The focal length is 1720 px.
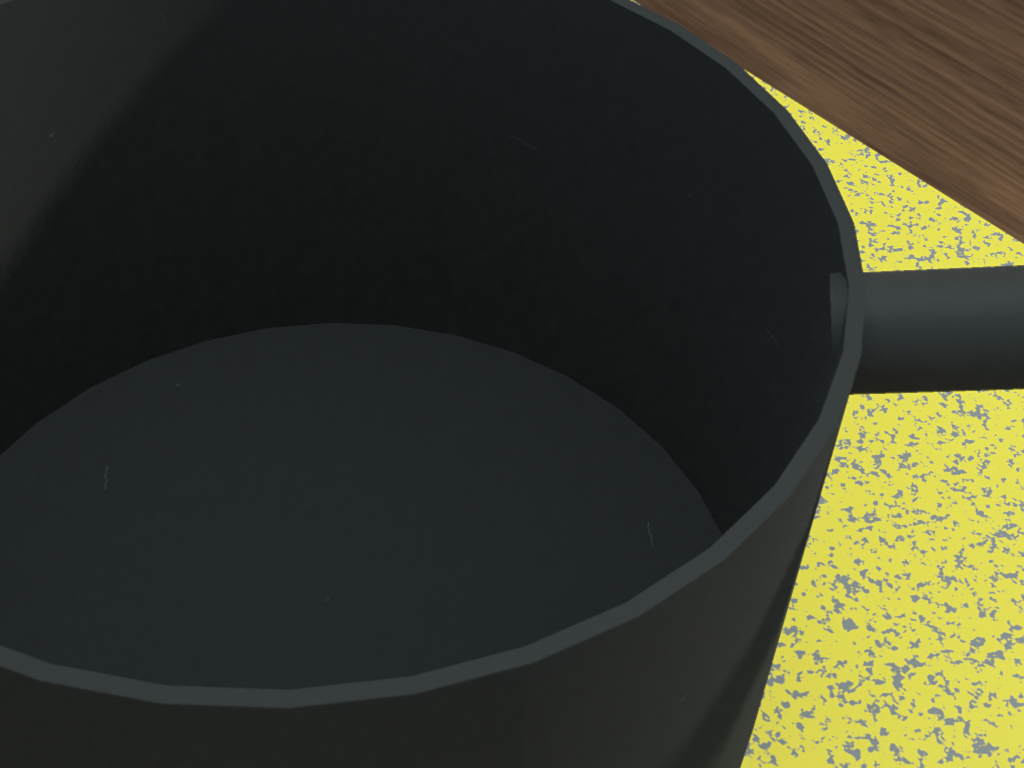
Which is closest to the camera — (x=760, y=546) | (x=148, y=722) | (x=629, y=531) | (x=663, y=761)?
(x=148, y=722)

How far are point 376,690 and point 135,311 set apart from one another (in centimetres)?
21.1

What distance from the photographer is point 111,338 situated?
426mm

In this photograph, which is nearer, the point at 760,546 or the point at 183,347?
the point at 760,546

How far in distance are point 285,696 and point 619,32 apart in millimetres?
182

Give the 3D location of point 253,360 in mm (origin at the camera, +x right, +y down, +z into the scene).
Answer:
(-66, -6, 439)

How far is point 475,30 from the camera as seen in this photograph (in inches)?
15.08

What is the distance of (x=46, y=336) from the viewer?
0.410 metres

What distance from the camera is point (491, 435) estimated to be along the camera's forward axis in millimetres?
424

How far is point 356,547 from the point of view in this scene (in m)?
0.398

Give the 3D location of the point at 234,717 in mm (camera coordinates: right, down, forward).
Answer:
(-38, 46, 238)

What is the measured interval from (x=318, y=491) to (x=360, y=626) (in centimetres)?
4.1

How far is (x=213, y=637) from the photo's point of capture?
14.90 inches

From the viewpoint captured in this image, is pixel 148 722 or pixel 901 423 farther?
pixel 901 423

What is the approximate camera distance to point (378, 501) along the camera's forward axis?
0.408 metres

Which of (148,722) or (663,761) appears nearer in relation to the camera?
(148,722)

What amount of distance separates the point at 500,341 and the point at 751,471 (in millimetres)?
92

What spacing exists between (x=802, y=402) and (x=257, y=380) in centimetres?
15.6

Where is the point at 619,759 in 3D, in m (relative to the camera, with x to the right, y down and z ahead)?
(0.017, 0.061, 0.279)

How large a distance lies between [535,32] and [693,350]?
8.0cm

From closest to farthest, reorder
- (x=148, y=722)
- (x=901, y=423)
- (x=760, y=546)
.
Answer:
(x=148, y=722) < (x=760, y=546) < (x=901, y=423)

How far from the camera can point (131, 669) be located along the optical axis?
0.372m

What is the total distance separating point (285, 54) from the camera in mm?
392
